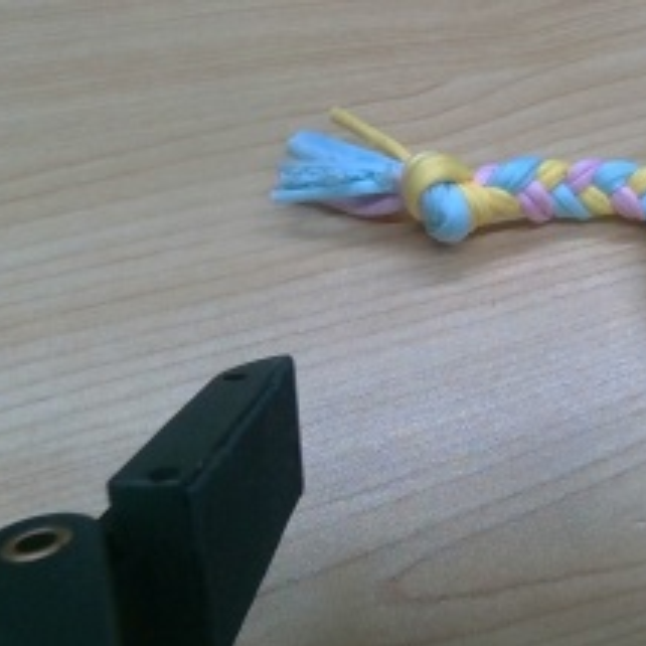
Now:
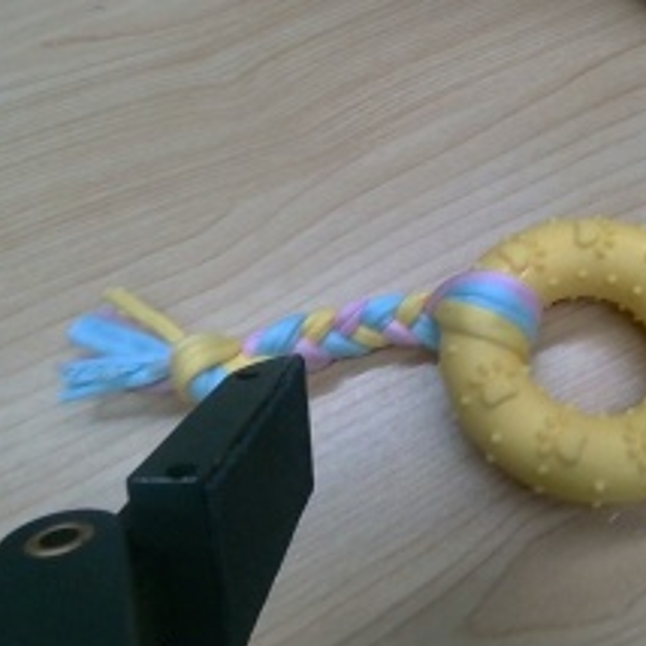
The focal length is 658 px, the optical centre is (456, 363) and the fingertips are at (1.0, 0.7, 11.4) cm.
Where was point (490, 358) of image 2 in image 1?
out of view
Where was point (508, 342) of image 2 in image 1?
out of view
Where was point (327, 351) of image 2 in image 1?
[554, 202]
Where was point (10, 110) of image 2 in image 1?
out of view
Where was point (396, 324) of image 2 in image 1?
[628, 190]
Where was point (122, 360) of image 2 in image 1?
[349, 166]
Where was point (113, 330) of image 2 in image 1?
[336, 144]
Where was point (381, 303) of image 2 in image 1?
[615, 167]
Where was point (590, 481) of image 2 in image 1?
out of view
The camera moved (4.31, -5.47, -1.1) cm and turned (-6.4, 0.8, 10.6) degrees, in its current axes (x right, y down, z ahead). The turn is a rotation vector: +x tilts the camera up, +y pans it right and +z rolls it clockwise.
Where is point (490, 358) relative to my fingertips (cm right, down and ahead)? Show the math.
In image 1: out of view, so can't triangulate
Estimated depth: about 14.2 cm
Right of the camera = (x - centre x) * depth / focal length = (490 - 456) * 14.2 / 658 = 0.7 cm
Down from the camera = (y - centre y) * depth / focal length = (358 - 363) * 14.2 / 658 = -0.1 cm
From the fingertips = (right, down, depth) - fingertips = (0.7, -0.1, 14.2) - (1.0, 0.7, 11.4) = (-0.3, -0.8, 2.8) cm
Between the fingers? no
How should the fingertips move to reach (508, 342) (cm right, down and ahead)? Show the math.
In image 1: out of view, so can't triangulate
Estimated depth: about 14.5 cm
Right of the camera = (x - centre x) * depth / focal length = (508 - 456) * 14.5 / 658 = 1.1 cm
Down from the camera = (y - centre y) * depth / focal length = (342 - 363) * 14.5 / 658 = -0.5 cm
From the fingertips = (right, down, depth) - fingertips = (1.1, -0.5, 14.5) - (1.0, 0.7, 11.4) = (0.1, -1.2, 3.1) cm
Between the fingers? no
